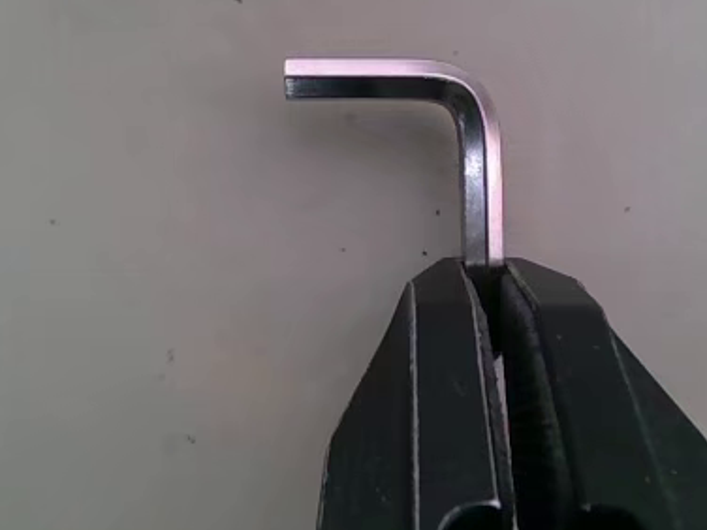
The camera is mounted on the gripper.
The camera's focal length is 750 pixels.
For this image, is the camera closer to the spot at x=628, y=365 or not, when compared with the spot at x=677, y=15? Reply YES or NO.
YES
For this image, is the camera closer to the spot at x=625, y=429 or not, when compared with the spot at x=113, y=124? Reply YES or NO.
YES
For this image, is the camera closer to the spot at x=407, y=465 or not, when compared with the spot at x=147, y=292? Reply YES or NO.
YES
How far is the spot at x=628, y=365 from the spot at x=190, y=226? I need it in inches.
~2.3 inches
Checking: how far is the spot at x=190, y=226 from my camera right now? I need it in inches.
~4.0 inches
